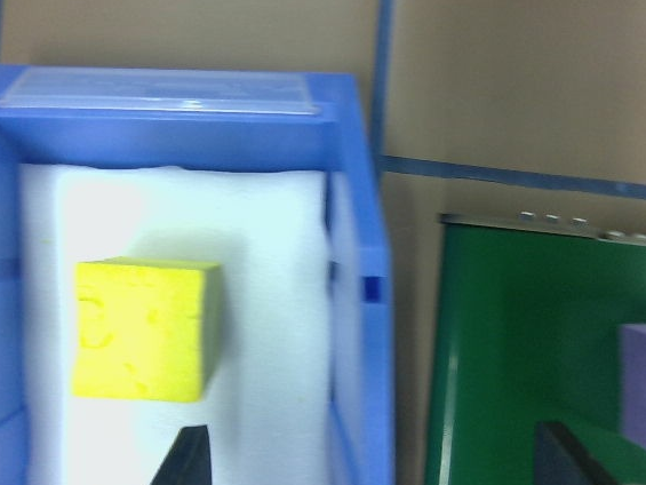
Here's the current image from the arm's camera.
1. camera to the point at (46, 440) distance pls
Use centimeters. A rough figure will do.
29
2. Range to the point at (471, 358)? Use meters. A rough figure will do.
0.27
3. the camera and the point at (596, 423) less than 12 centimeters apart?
Nope
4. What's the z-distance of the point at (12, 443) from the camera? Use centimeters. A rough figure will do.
28
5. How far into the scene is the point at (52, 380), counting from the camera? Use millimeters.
291
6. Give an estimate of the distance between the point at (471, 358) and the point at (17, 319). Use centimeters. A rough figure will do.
24
